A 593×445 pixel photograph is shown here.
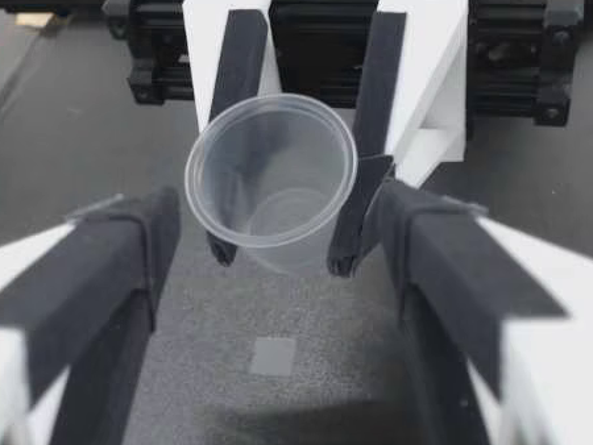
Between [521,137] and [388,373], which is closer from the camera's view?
[388,373]

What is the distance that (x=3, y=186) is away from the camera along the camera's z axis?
19.52 inches

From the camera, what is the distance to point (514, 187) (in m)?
0.468

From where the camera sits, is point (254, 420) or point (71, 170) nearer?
point (254, 420)

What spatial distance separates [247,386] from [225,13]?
0.183m

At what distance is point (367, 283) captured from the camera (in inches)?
16.42

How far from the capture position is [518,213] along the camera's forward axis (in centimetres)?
45.1

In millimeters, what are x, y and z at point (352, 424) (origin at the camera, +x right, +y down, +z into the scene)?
(23, 85, 355)

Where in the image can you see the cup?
[278, 187]

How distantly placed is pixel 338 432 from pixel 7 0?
0.478 metres

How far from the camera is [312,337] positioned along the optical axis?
0.393 meters

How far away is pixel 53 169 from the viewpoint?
50.7 cm

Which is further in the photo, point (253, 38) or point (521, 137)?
point (521, 137)

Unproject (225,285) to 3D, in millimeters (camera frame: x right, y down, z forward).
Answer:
(-35, 31, 422)

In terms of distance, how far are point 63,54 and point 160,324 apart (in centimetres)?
29.5

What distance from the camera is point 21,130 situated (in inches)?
21.31

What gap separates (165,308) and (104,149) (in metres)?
0.150

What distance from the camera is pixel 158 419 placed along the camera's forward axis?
0.361 m
